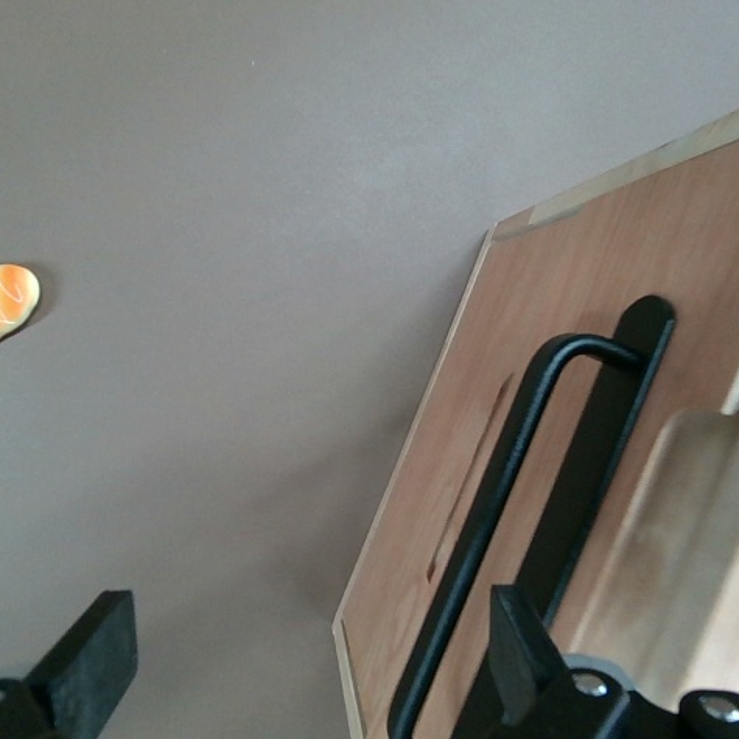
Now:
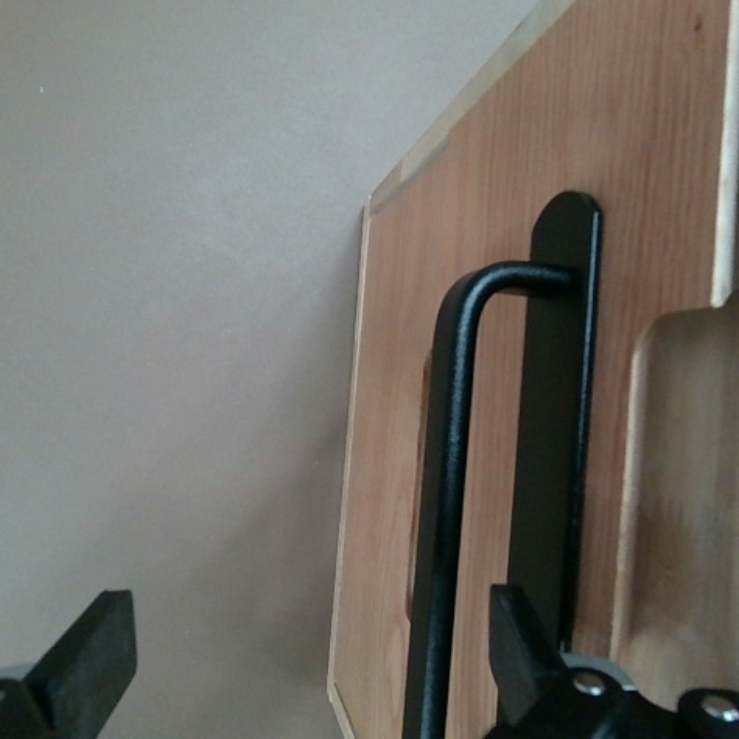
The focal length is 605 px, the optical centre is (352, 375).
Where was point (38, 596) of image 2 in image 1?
[132, 470]
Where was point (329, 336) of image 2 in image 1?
[424, 332]
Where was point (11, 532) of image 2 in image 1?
[126, 413]
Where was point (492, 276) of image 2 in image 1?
[582, 342]
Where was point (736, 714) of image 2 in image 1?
on the gripper
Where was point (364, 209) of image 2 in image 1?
[488, 233]
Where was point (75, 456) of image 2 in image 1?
[192, 368]
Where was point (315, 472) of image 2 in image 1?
[378, 441]
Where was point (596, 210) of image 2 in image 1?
[671, 318]
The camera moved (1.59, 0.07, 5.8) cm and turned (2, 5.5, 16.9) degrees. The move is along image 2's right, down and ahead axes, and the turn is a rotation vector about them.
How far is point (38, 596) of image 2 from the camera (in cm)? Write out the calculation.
Match in image 1: (132, 470)
Lens distortion: small
Without the rotation = (132, 470) rotated by (-2, -5.5, -16.9) degrees = (105, 567)
Disparity in x = 105 - 38 = 67 px
Pixels from centre = 105 - 352 = -247 px
Depth = (focal length · move right - pixels from centre · move ahead) / disparity = (605 · 1.59 - (-247) · 5.8) / 67 = (961.95 - (-1432.6)) / 67 = 2394.55 / 67 = 35.7 cm
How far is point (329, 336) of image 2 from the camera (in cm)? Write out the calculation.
Match in image 1: (424, 332)
Lens distortion: small
Without the rotation = (424, 332) rotated by (-2, -5.5, -16.9) degrees = (354, 343)
Disparity in x = 354 - 329 = 25 px
Pixels from centre = 354 - 352 = 2 px
Depth = (focal length · move right - pixels from centre · move ahead) / disparity = (605 · 1.59 - 2 · 5.8) / 25 = (961.95 - 11.6) / 25 = 950.35 / 25 = 38.0 cm
